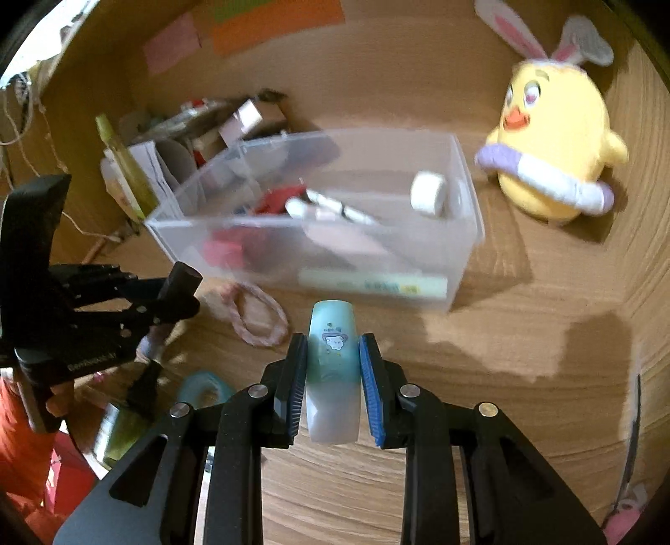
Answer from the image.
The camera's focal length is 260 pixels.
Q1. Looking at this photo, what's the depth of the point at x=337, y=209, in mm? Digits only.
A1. 244

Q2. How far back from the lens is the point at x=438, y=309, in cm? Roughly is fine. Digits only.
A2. 17

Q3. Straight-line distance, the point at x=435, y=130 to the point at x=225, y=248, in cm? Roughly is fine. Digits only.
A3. 31

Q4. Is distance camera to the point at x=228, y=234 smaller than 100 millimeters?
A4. No.

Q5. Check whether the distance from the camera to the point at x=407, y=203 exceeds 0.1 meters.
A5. Yes.

